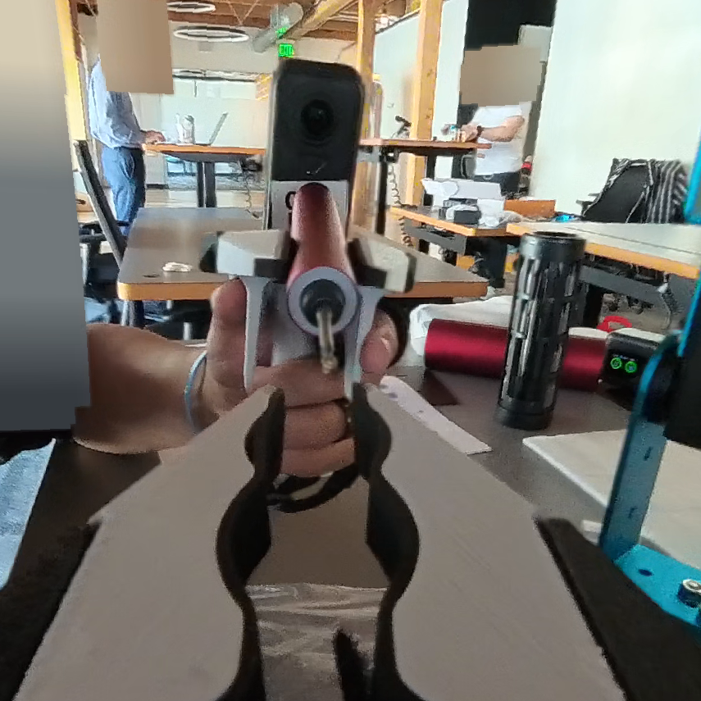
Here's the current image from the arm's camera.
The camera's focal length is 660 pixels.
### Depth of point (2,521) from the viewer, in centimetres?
184.3 cm

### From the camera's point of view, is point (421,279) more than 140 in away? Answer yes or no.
no

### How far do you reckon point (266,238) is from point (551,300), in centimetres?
45.2 cm

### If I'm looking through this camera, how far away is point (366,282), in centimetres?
21.6 cm

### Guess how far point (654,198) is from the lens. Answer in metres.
3.604 m

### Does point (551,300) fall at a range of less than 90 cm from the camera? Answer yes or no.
yes

